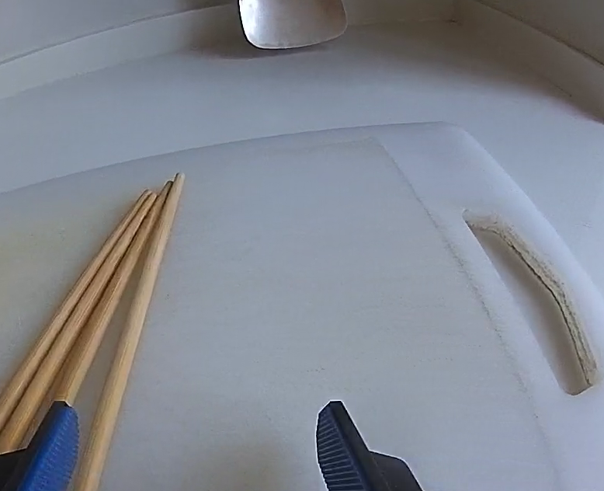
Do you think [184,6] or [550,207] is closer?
[550,207]

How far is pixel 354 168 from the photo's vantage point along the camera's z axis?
0.237m

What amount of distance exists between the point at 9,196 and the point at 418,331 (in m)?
0.232

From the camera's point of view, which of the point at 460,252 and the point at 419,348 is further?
the point at 460,252

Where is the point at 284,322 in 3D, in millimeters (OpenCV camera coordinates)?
(-6, 27, 165)

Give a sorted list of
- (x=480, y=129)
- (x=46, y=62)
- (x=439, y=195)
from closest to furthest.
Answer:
(x=439, y=195), (x=480, y=129), (x=46, y=62)

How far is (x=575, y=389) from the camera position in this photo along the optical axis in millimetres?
141

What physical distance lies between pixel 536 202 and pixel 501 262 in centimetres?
7.1

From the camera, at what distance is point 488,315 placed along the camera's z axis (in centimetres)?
16.6

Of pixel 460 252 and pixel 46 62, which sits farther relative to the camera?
pixel 46 62

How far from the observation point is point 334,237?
19.8cm

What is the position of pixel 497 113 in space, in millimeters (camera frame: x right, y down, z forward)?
(143, -95, 315)

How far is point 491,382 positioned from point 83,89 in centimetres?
40.3

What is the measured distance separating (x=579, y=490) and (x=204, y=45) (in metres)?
0.470

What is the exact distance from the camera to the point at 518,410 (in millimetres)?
136

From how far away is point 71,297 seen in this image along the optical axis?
0.549 feet

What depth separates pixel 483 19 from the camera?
0.451 m

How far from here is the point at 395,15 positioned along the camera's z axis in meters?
0.488

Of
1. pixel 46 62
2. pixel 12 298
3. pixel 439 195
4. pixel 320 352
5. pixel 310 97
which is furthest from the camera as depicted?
pixel 46 62

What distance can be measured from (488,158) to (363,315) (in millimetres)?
137

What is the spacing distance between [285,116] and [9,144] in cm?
21.5

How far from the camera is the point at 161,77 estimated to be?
1.273 ft

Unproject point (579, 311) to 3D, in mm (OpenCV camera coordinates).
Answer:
(113, 22, 167)
